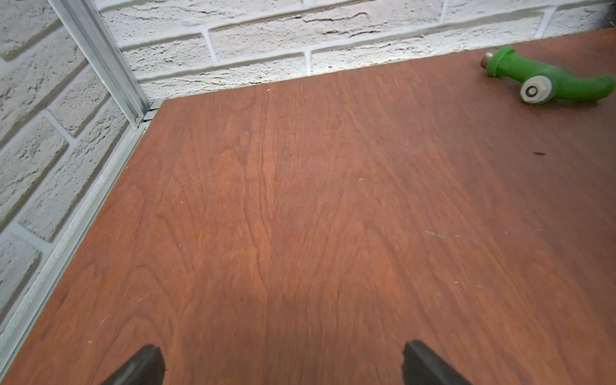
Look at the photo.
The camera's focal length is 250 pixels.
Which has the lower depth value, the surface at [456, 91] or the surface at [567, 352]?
The surface at [567, 352] is closer to the camera.
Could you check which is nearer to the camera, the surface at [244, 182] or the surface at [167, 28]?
Closer: the surface at [244, 182]
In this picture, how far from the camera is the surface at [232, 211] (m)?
I'd say 0.219m.
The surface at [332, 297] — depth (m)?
Around 0.165m.
